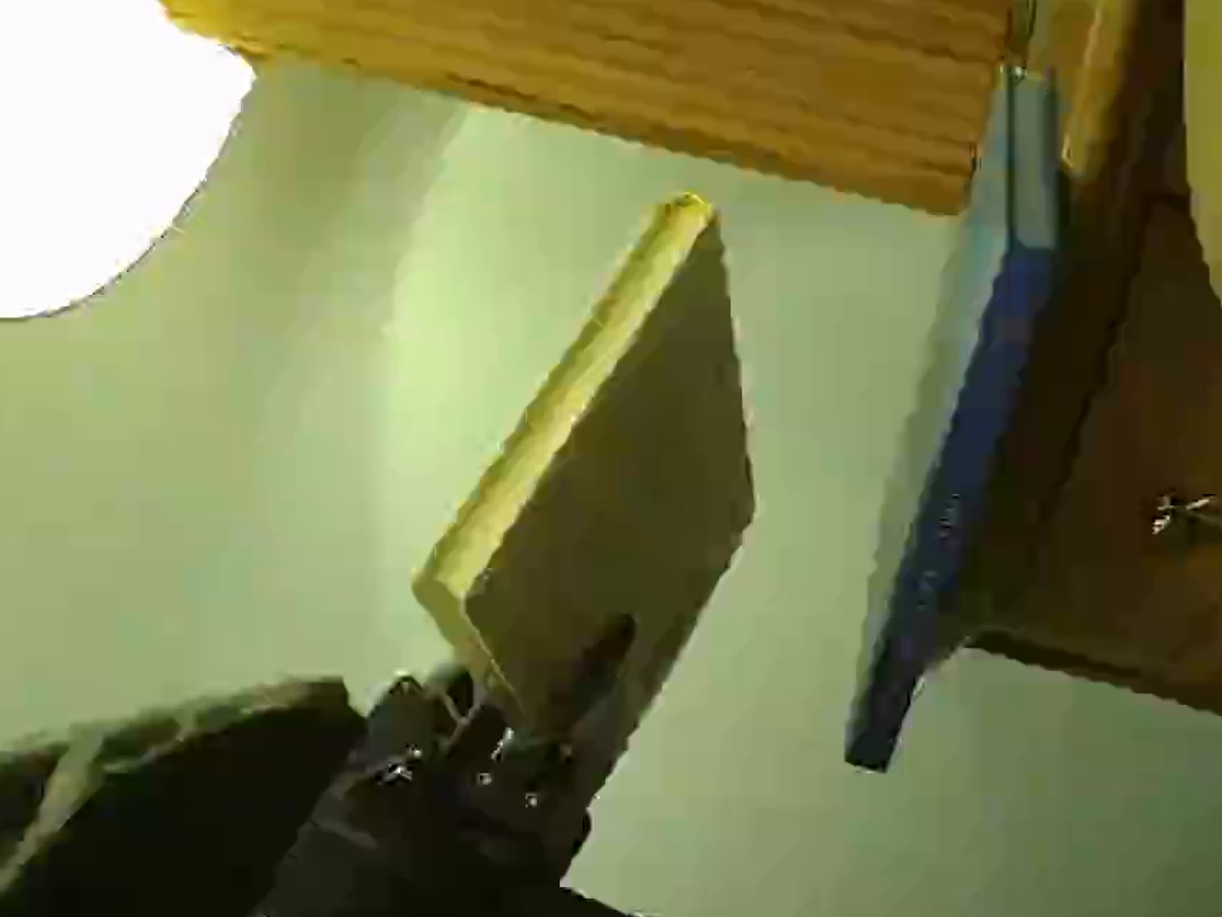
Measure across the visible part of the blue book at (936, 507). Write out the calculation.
True size: about 24.0 cm
Edges: (867, 768), (1050, 82)
Apparent size = sqrt((1050 - 867)^2 + (768 - 82)^2) = 710 px
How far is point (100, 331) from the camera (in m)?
1.00
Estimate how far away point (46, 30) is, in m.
0.91
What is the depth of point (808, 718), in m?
0.94
